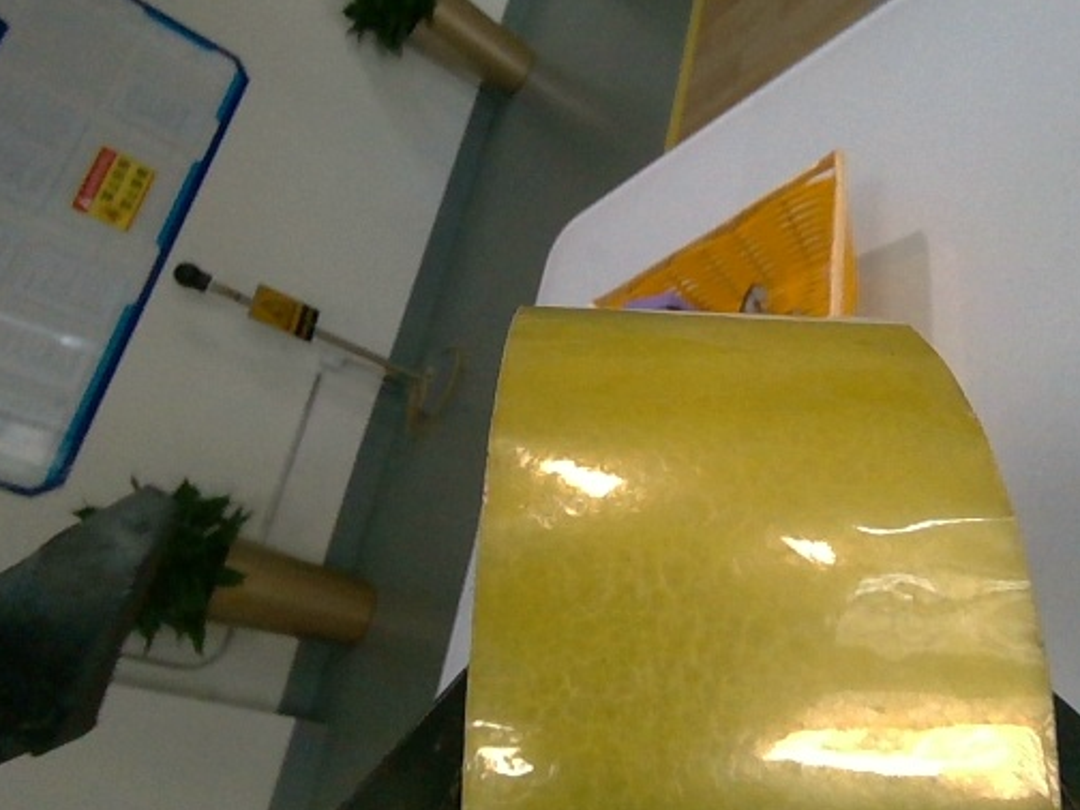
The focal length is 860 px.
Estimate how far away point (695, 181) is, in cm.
79.7
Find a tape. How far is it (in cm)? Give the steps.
Location: (761, 729)
Endpoints: (474, 632), (1038, 632)
Apparent span = 1038 - 474 = 564 px
Real span ~ 4.7 cm
Distance from the camera = focal length * real span / apparent span = 860 * 4.7 / 564 = 7.2 cm
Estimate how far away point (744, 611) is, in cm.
7.1
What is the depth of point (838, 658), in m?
0.07
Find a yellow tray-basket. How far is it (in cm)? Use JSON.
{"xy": [781, 258], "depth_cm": 59.9}
